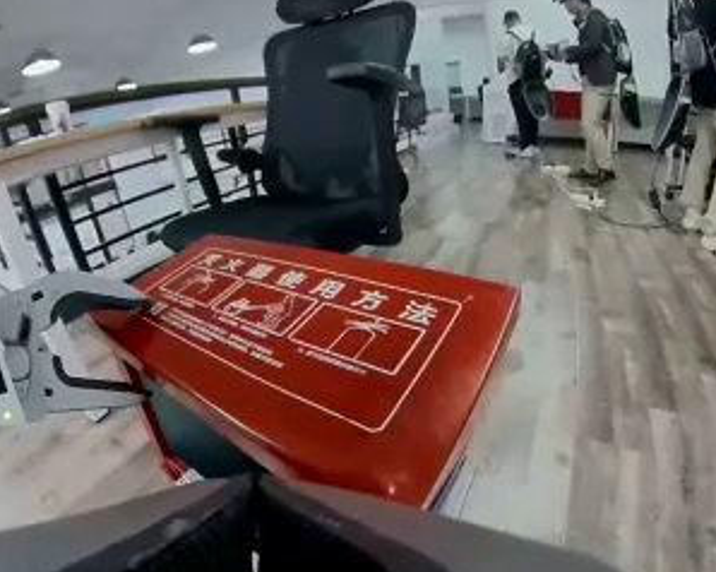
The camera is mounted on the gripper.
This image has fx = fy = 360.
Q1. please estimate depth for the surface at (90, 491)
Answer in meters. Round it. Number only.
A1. 0.6

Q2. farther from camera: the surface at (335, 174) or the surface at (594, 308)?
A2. surface at (594, 308)

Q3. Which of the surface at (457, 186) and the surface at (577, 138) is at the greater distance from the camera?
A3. surface at (577, 138)

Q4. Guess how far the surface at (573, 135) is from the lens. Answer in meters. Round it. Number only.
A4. 5.2

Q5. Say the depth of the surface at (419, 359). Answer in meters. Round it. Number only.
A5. 0.2

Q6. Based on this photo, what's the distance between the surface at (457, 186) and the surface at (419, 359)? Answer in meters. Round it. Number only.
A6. 3.1

